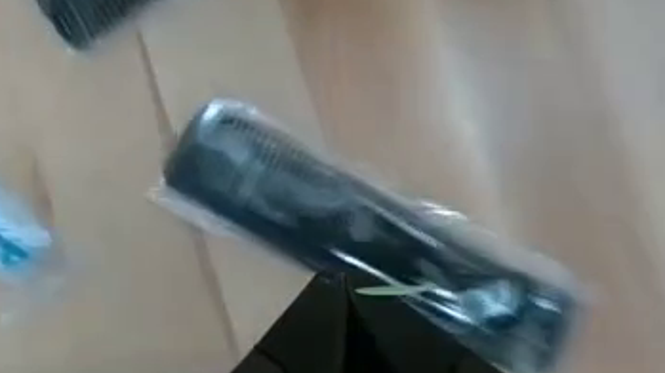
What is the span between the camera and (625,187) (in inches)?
7.25

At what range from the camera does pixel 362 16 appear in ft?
0.614

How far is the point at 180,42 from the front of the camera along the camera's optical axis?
0.188 metres

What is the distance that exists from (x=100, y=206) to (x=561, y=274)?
0.454 feet

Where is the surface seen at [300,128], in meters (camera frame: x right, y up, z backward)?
(-0.010, 0.017, -0.186)

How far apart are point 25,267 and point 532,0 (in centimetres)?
17.3

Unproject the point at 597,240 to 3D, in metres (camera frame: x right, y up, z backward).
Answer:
(0.076, -0.016, -0.184)

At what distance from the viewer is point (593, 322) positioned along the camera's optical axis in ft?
0.598

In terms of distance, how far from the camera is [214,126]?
0.186m

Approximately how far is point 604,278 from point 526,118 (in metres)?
0.051

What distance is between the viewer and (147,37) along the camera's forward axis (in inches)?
7.40

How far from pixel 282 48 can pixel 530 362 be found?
0.117 meters

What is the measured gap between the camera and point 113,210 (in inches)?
7.30

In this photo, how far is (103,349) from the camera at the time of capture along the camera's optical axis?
183 mm

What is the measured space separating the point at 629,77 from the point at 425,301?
3.45 inches

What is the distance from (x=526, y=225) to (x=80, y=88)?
0.141 m

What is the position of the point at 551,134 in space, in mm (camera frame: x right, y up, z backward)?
(63, 15, -185)

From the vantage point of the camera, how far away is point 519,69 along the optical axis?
186mm
